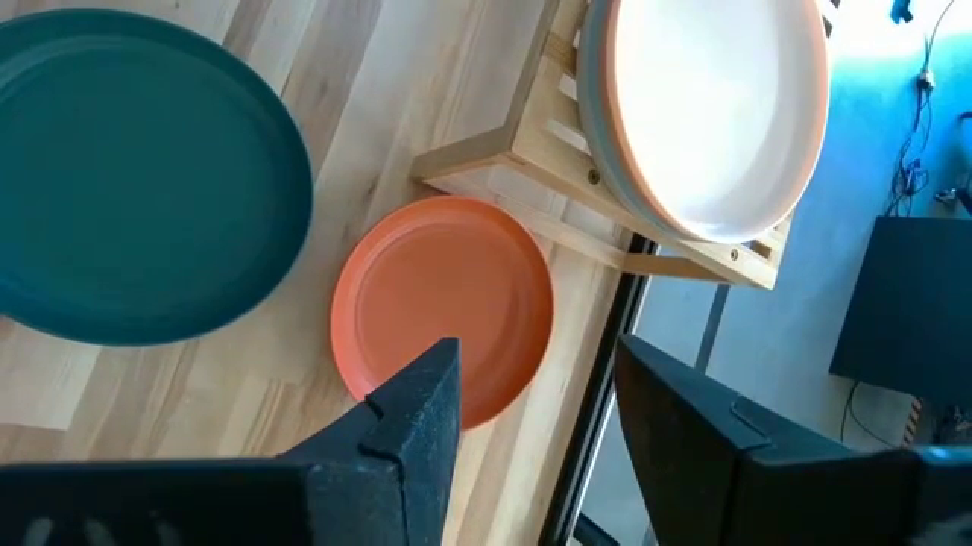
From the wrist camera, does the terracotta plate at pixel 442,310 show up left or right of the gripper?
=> Left, I think.
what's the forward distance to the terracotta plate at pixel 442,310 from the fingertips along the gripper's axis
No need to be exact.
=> Around 11 inches forward.
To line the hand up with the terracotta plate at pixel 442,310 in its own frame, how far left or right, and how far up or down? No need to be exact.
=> It's 2 inches left and 5 inches down in the gripper's frame.
